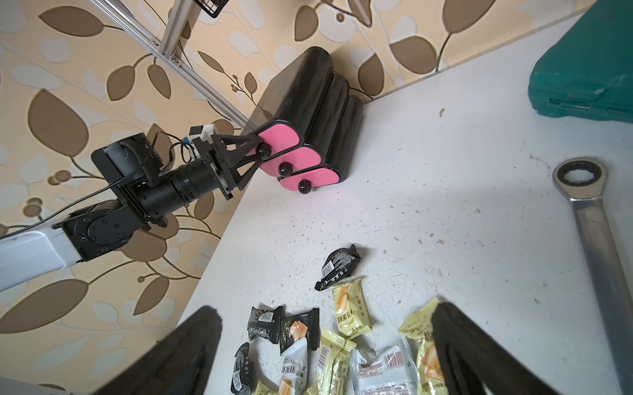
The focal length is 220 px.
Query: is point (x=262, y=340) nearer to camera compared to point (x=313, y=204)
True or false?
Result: True.
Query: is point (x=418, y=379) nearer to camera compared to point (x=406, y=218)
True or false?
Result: True.
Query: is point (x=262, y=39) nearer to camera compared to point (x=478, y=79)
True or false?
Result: False.
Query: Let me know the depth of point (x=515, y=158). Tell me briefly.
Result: 26.9 cm, roughly.
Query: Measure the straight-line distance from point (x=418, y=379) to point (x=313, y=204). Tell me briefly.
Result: 34.3 cm or so.
